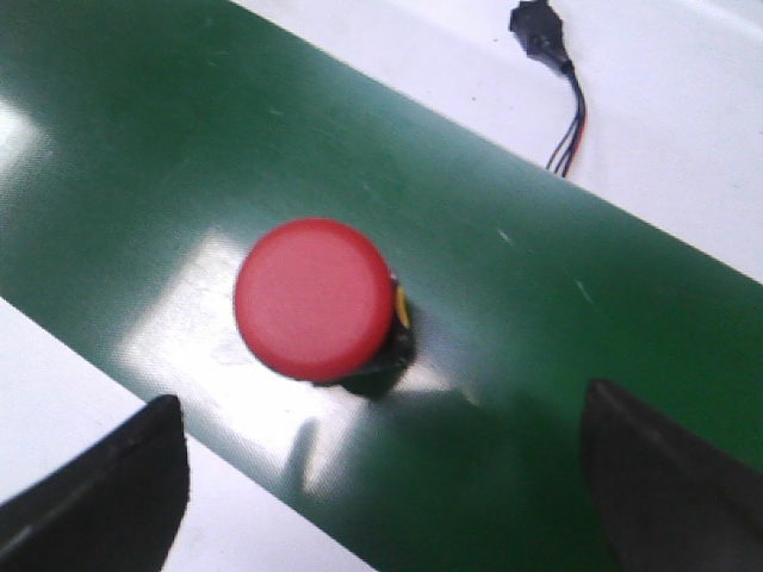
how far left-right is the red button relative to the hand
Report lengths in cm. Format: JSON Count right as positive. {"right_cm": -1.5}
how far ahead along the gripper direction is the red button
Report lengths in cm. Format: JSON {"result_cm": 1.3}
